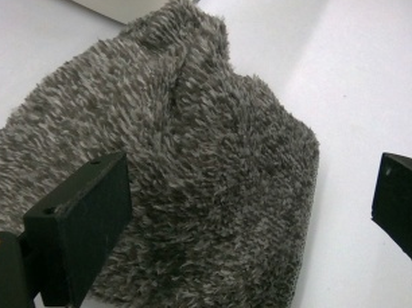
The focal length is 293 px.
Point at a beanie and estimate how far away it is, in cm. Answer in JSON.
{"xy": [176, 180], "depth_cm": 10.6}
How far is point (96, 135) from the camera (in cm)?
11.1
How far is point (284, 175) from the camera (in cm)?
13.1
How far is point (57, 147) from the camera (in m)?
0.12
